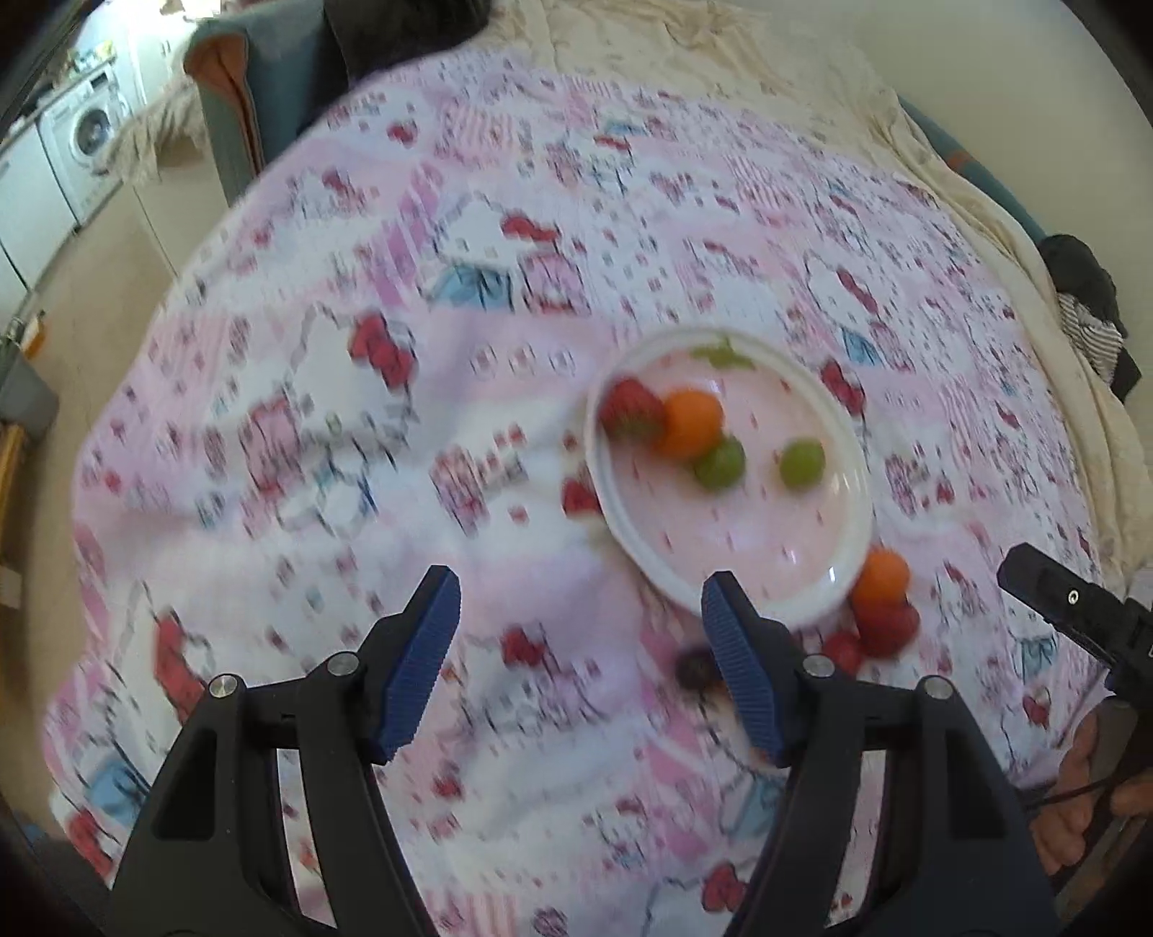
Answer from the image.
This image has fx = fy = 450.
Width-wise, the strawberry at pixel (630, 408) comes in at three centimetres.
Comparing the plate at pixel (794, 551) with the pink cartoon-cat printed cloth at pixel (350, 401), the nearer to the camera is the pink cartoon-cat printed cloth.
Along the camera's viewing axis, the strawberry at pixel (630, 408) is twenty-two centimetres out.
